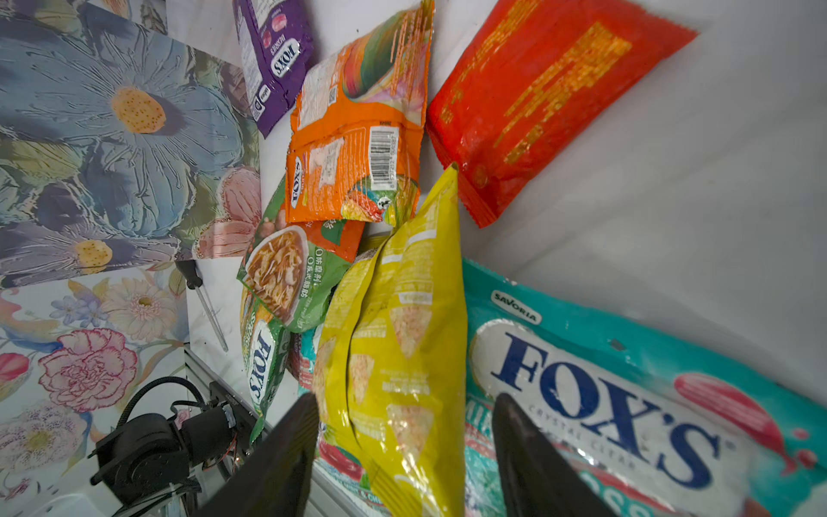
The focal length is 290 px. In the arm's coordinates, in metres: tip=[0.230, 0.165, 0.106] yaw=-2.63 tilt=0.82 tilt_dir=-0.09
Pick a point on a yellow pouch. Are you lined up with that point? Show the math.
Yellow pouch: pixel (403, 334)
Where the gripper would land if it went straight down: (436, 383)
Offset right in the image ≈ -0.016 m
Offset up in the image ≈ 0.015 m
Image right, in the arm's axes = (cos(yaw), sin(yaw)) = (cos(-2.63), sin(-2.63)) = (-0.872, -0.490)
Image up, in the arm's axes = (-sin(yaw), cos(yaw)) = (0.490, -0.872)
Move = offset right × image right + offset up × image up = -0.016 × (-0.872, -0.490) + 0.015 × (0.490, -0.872) = (0.021, -0.005) m
Target = tip + move = (0.230, 0.165) + (0.021, -0.005) = (0.251, 0.160) m
Length of the move = √(0.021² + (-0.005)²) = 0.022 m
Lined up (within 0.02 m)? 0.022 ≥ 0.02, so no
